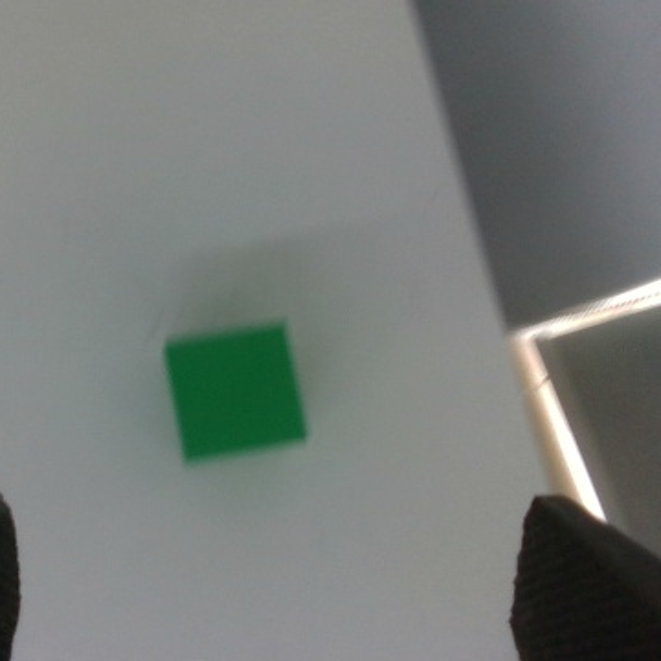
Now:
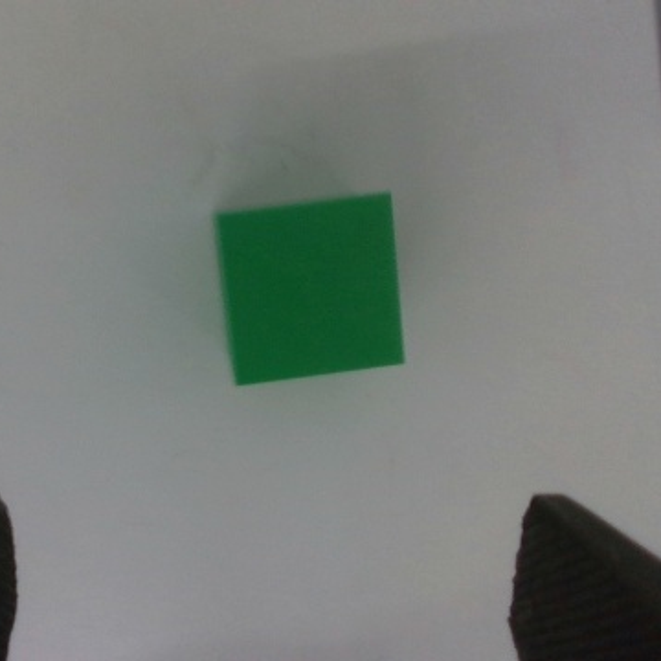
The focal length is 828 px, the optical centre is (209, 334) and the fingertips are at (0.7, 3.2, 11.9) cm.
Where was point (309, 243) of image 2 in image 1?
[230, 359]
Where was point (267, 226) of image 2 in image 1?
[202, 353]
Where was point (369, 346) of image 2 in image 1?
[281, 426]
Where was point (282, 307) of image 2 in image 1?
[215, 403]
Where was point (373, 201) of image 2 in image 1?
[271, 328]
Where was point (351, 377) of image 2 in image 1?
[273, 457]
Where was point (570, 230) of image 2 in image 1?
[429, 354]
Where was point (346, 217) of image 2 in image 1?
[258, 343]
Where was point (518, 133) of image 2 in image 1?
[381, 289]
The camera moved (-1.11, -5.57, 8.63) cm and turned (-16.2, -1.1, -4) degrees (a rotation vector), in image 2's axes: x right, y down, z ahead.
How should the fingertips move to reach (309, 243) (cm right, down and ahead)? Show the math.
Match in image 1: (230, 359)
Lens distortion: small
Without the rotation = (230, 359) rotated by (16.2, 1.1, 4) degrees = (253, 123)
Shift in y = 123 − 243 = -120 px
Pixels from centre = 123 − 334 = -211 px
Depth = (focal length × move down − pixels from centre × move ahead) / shift = (828 × (-5.57) − (-211) × 8.63) / (-120) = (-4611.96 − (-1820.93)) / (-120) = -2791.03 / (-120) = 23.3 cm
Right of the camera = (x − centre x) × depth / focal length = (309 − 209) × 23.3 / 828 = 2.8 cm
Down from the camera = (y − centre y) × depth / focal length = (243 − 334) × 23.3 / 828 = -2.6 cm
From the fingertips = (right, down, depth) − fingertips = (2.8, -2.6, 23.3) − (0.7, 3.2, 11.9) = (2.1, -5.8, 11.4) cm
Between the fingers? no
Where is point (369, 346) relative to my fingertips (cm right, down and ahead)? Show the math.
Match in image 1: (281, 426)
Lens distortion: small
Without the rotation = (281, 426) rotated by (16.2, 1.1, 4) degrees = (299, 196)
Shift in y = 196 − 346 = -150 px
Pixels from centre = 196 − 334 = -138 px
Depth = (focal length × move down − pixels from centre × move ahead) / shift = (828 × (-5.57) − (-138) × 8.63) / (-150) = (-4611.96 − (-1190.94)) / (-150) = -3421.02 / (-150) = 22.8 cm
Right of the camera = (x − centre x) × depth / focal length = (369 − 209) × 22.8 / 828 = 4.4 cm
Down from the camera = (y − centre y) × depth / focal length = (346 − 334) × 22.8 / 828 = 0.3 cm
From the fingertips = (right, down, depth) − fingertips = (4.4, 0.3, 22.8) − (0.7, 3.2, 11.9) = (3.7, -2.9, 10.9) cm
Between the fingers? no
